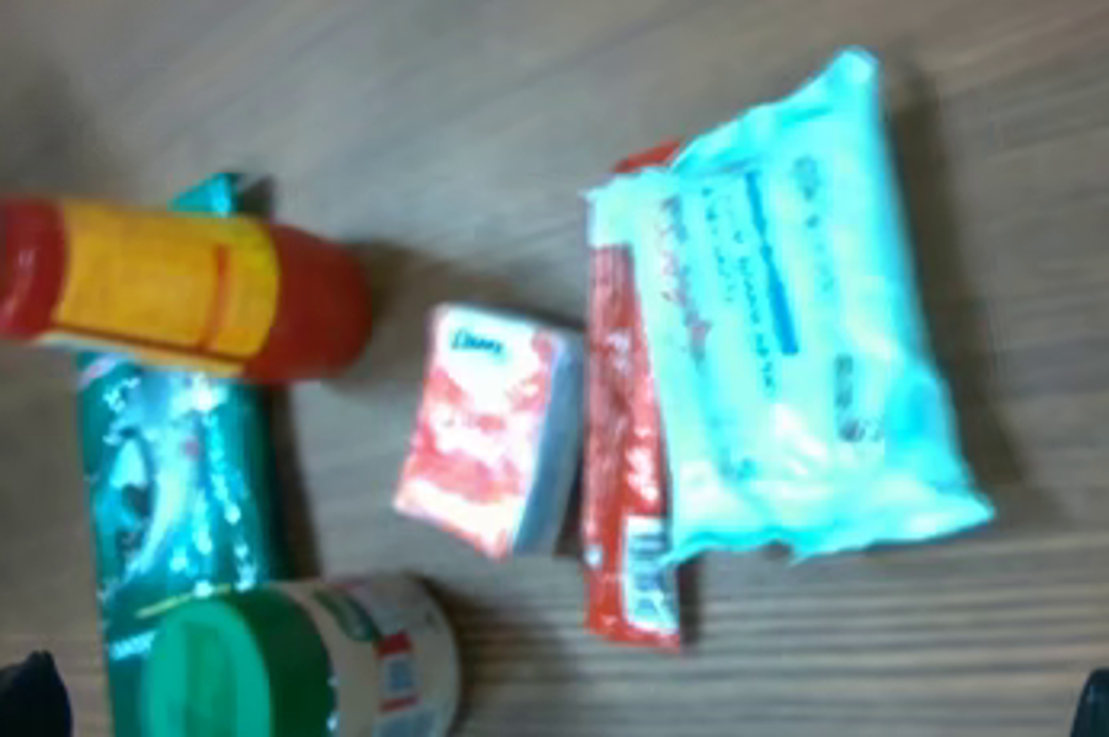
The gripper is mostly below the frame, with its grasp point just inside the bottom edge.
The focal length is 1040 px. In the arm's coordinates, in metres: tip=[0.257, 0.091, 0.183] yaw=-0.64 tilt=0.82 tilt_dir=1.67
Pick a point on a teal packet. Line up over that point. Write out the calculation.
Teal packet: pixel (174, 434)
Spot straight below the gripper: (1037, 575)
Gap right in the picture ≈ -0.335 m
Gap up in the picture ≈ 0.040 m
Picture right, in the arm's axes = (cos(yaw), sin(yaw)) = (cos(-0.64), sin(-0.64)) = (0.802, -0.597)
Picture up, in the arm's axes = (-sin(yaw), cos(yaw)) = (0.597, 0.802)
Move = gap right × picture right + gap up × picture up = -0.335 × (0.802, -0.597) + 0.040 × (0.597, 0.802) = (-0.245, 0.232) m
New position = tip + move = (0.257, 0.091) + (-0.245, 0.232) = (0.012, 0.323) m
Length of the move = √((-0.245)² + 0.232²) = 0.337 m
Lined up to begin with (within 0.02 m)? 0.337 ≥ 0.02, so no
